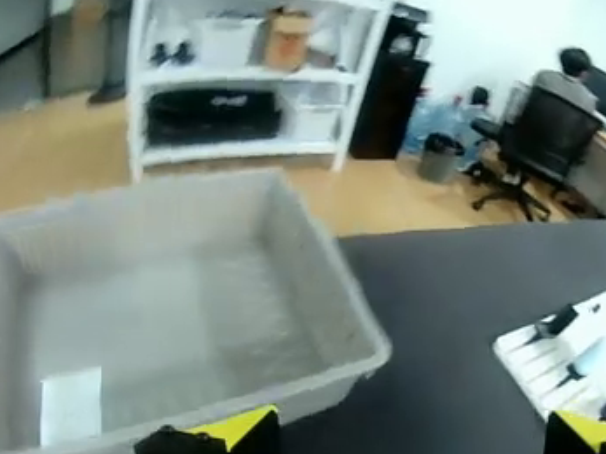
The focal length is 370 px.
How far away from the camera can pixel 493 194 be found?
203.5 centimetres

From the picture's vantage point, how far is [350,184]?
6.592 ft

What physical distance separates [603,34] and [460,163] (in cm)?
187.3

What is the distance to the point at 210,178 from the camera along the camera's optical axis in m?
0.357

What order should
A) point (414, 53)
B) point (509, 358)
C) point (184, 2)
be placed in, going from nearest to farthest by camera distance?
point (509, 358), point (184, 2), point (414, 53)

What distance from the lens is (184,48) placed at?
154.0 centimetres

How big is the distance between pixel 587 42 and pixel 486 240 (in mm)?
3012

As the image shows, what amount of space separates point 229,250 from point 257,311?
8.7cm

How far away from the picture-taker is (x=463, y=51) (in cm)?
211.3

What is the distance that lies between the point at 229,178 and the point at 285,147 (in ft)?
5.569

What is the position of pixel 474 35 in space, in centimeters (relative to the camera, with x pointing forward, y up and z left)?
(204.4, 133.6, -102.8)

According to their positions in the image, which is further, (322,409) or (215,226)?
(215,226)

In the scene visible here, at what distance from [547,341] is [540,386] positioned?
6.9 centimetres

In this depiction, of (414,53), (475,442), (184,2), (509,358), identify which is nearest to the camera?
(475,442)

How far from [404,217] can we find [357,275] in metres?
1.510

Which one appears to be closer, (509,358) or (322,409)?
(322,409)

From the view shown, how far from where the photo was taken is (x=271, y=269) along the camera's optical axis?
1.240ft

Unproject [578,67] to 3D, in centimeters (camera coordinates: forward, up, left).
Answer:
(150.9, 99.4, -144.6)

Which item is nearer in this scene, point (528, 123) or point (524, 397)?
point (524, 397)

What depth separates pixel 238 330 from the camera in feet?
1.040

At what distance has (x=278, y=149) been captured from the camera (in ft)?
6.585

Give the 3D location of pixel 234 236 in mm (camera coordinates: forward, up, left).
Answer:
(396, -9, 75)

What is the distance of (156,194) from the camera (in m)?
0.342
